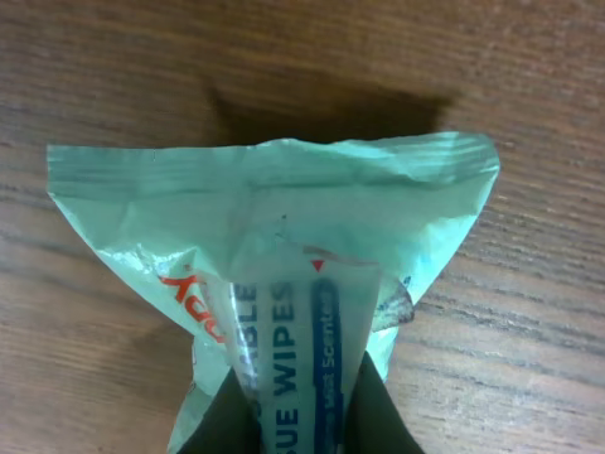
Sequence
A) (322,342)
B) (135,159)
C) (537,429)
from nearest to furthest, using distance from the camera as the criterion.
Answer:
(322,342) → (135,159) → (537,429)

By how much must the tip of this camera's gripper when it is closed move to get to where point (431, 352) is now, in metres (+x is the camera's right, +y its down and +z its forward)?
(0.038, 0.000, 0.019)

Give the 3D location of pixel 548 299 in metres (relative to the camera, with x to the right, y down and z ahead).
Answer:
(0.064, 0.019, 0.107)

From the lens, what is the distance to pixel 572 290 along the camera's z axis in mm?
106

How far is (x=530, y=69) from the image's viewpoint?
8.8 cm

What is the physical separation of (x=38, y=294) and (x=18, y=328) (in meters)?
0.014

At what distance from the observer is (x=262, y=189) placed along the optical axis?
3.21 inches

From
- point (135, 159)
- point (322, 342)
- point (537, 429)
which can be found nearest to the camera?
point (322, 342)

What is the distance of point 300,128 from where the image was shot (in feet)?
0.307

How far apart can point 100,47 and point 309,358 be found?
0.262 ft

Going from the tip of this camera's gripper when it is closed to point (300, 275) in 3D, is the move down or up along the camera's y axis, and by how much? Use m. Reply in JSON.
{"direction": "up", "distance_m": 0.027}

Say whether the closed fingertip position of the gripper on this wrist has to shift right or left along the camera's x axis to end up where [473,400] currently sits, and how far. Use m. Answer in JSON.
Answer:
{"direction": "right", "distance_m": 0.052}

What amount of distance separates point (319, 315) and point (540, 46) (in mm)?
74

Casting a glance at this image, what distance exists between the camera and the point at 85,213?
8.2 centimetres

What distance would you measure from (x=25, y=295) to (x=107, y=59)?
2.71 inches

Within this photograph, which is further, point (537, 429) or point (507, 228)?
point (537, 429)

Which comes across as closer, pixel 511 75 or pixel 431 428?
pixel 511 75

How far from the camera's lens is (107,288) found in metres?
0.109

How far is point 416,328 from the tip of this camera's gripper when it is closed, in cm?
3.7

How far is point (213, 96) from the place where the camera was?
92 millimetres

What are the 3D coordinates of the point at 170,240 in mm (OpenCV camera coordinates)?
(-25, 3, 78)

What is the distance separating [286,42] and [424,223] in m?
0.048

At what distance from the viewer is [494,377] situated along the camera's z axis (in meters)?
0.116

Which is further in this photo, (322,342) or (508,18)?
(508,18)

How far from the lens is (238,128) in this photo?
0.308 feet

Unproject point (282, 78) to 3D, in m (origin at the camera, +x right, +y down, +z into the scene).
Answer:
(-0.004, -0.033, 0.090)
